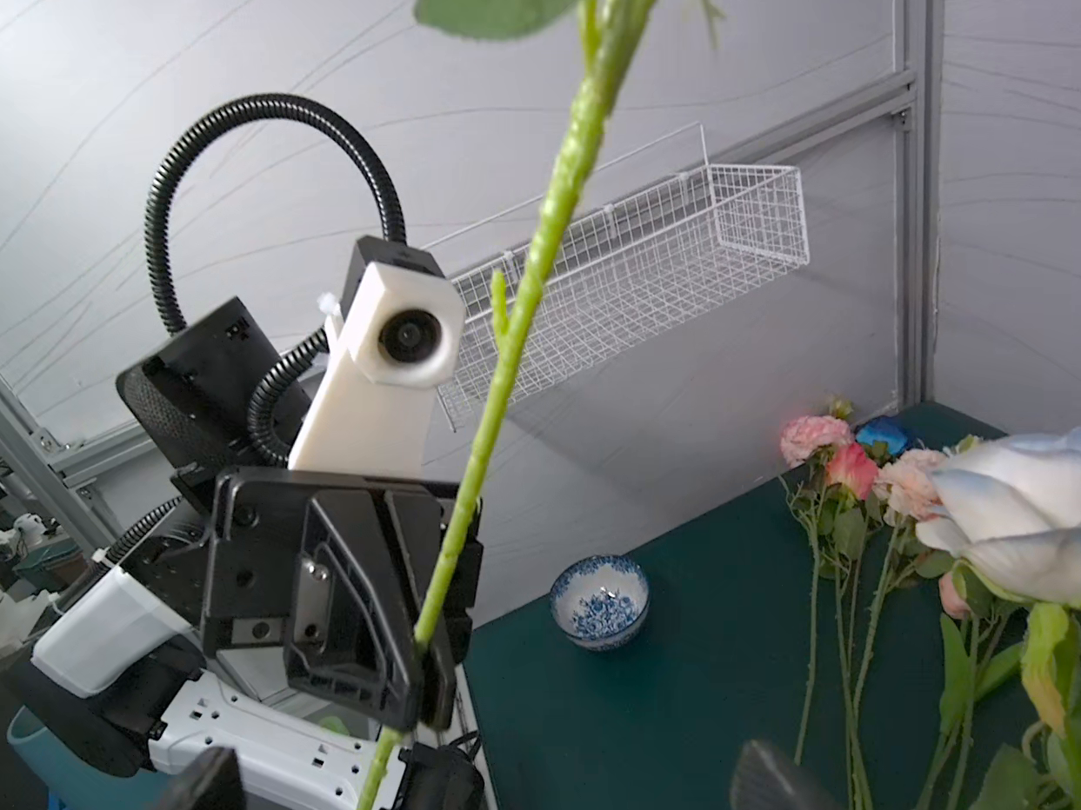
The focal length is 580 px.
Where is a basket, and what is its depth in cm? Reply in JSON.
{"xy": [677, 248], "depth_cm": 66.7}
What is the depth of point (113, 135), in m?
0.537
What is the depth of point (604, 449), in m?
0.771
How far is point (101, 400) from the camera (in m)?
0.627
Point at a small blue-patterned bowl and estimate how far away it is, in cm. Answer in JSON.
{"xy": [601, 593], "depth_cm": 73.4}
